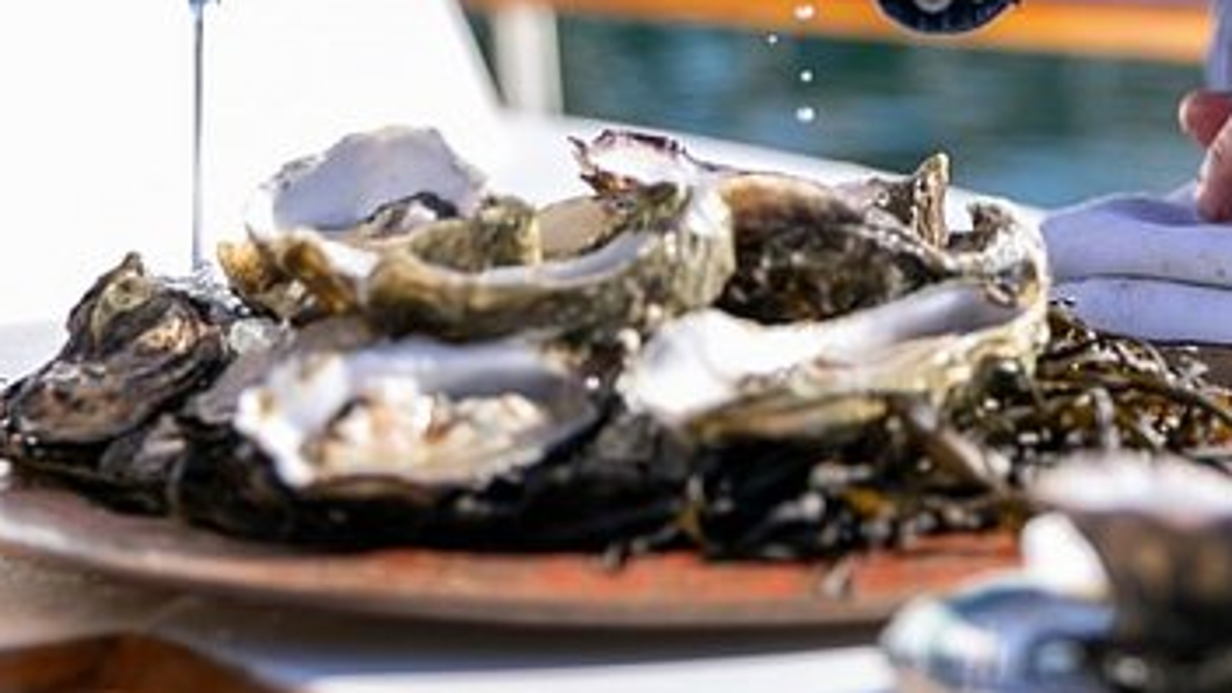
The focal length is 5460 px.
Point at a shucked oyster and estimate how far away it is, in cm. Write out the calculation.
Location: (474, 246)
Opposite edges: (222, 243), (733, 264)
Size in the image = sqrt((733 - 222)^2 + (264 - 243)^2) = 511 px
Physical size ≈ 12.3 cm
Depth = focal length * physical size / size in the image = 5460 * 12.3 / 511 = 131.4 cm
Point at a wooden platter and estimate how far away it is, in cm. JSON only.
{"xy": [456, 568], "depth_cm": 122.3}
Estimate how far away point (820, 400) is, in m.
1.246
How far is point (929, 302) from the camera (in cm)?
128.8
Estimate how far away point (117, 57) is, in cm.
226.9
